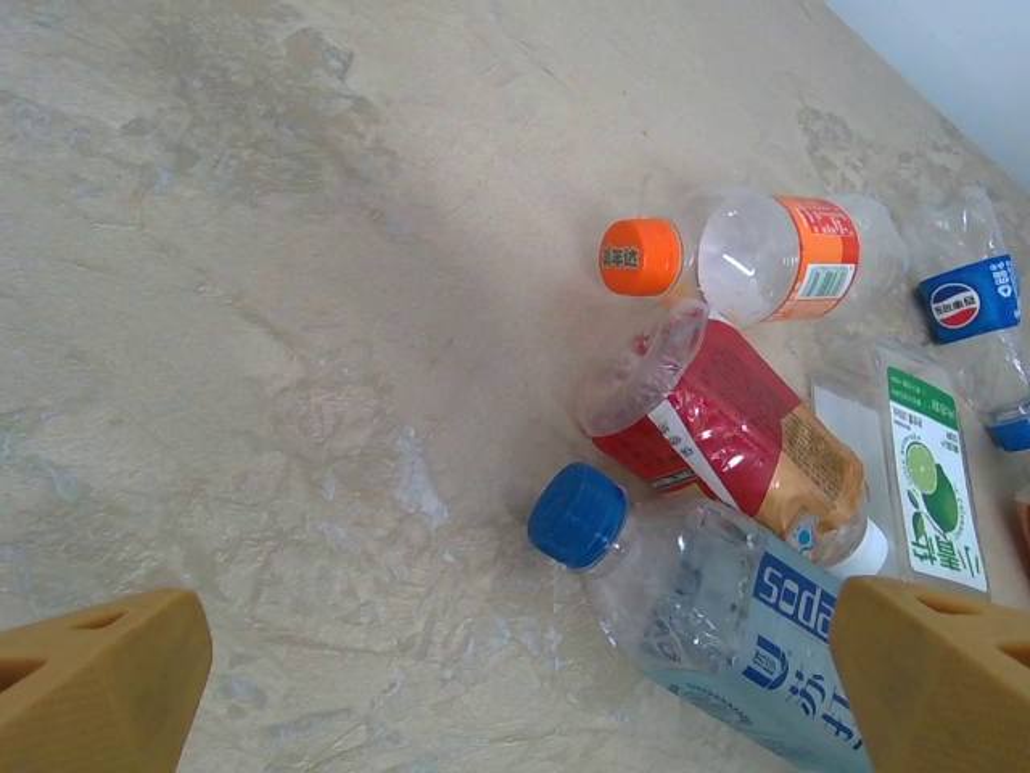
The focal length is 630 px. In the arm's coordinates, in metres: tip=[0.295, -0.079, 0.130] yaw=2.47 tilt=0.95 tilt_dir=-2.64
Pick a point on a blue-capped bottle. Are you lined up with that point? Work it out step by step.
Blue-capped bottle: pixel (696, 617)
Where the gripper would land if it went straight down: (331, 626)
Error right in the picture ≈ 0.097 m
Error up in the picture ≈ 0.004 m
Picture right, in the arm's axes = (cos(yaw), sin(yaw)) = (cos(2.47), sin(2.47)) = (-0.783, 0.622)
Picture up, in the arm's axes = (-sin(yaw), cos(yaw)) = (-0.622, -0.783)
Move = error right · picture right + error up · picture up = 0.097 · (-0.783, 0.622) + 0.004 · (-0.622, -0.783) = (-0.078, 0.057) m
New position = tip + move = (0.295, -0.079) + (-0.078, 0.057) = (0.217, -0.022) m
Distance to move = √((-0.078)² + 0.057²) = 0.097 m
Lined up (within 0.02 m)? 0.097 ≥ 0.02, so no
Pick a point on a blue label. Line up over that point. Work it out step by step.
Blue label: pixel (966, 297)
Where the gripper would land if it went straight down: (331, 626)
Error right in the picture ≈ 0.335 m
Error up in the picture ≈ 0.183 m
Picture right, in the arm's axes = (cos(yaw), sin(yaw)) = (cos(2.47), sin(2.47)) = (-0.783, 0.622)
Picture up, in the arm's axes = (-sin(yaw), cos(yaw)) = (-0.622, -0.783)
Move = error right · picture right + error up · picture up = 0.335 · (-0.783, 0.622) + 0.183 · (-0.622, -0.783) = (-0.376, 0.065) m
New position = tip + move = (0.295, -0.079) + (-0.376, 0.065) = (-0.081, -0.014) m
Distance to move = √((-0.376)² + 0.065²) = 0.382 m
Already lined up (within 0.02 m)? 0.382 ≥ 0.02, so no
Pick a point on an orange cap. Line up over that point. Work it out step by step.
Orange cap: pixel (641, 256)
Where the gripper would land if it went straight down: (331, 626)
Error right in the picture ≈ 0.089 m
Error up in the picture ≈ 0.131 m
Picture right, in the arm's axes = (cos(yaw), sin(yaw)) = (cos(2.47), sin(2.47)) = (-0.783, 0.622)
Picture up, in the arm's axes = (-sin(yaw), cos(yaw)) = (-0.622, -0.783)
Move = error right · picture right + error up · picture up = 0.089 · (-0.783, 0.622) + 0.131 · (-0.622, -0.783) = (-0.151, -0.047) m
New position = tip + move = (0.295, -0.079) + (-0.151, -0.047) = (0.144, -0.126) m
Distance to move = √((-0.151)² + (-0.047)²) = 0.158 m
Already lined up (within 0.02 m)? 0.158 ≥ 0.02, so no
